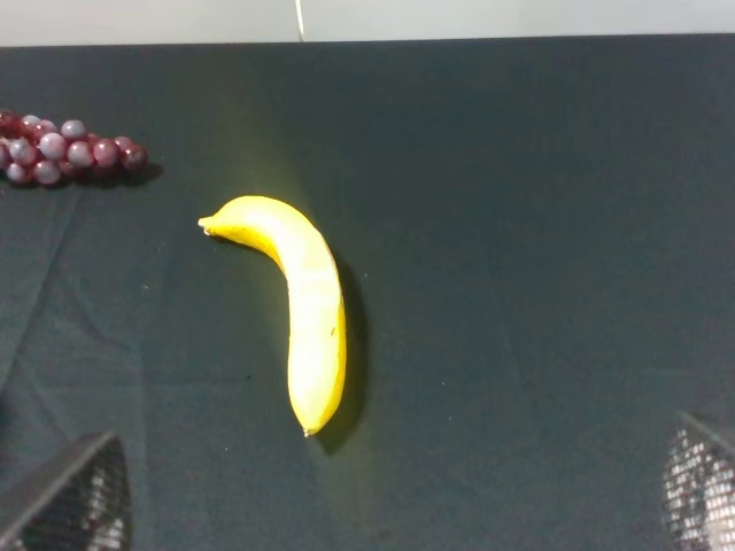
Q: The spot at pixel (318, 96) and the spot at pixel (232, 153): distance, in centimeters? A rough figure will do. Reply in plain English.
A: From the spot at pixel (318, 96) to the spot at pixel (232, 153) it is 10 cm.
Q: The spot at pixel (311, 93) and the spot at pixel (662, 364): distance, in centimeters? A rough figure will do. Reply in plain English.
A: From the spot at pixel (311, 93) to the spot at pixel (662, 364) it is 37 cm.
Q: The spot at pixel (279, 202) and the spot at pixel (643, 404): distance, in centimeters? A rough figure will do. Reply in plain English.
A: From the spot at pixel (279, 202) to the spot at pixel (643, 404) it is 27 cm.
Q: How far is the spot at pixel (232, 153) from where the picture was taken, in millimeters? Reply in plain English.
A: The distance between the lens and the spot at pixel (232, 153) is 559 mm.
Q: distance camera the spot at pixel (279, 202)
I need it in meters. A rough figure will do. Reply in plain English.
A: The range from the camera to the spot at pixel (279, 202) is 0.48 m.
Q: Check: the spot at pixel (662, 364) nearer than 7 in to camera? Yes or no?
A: No.
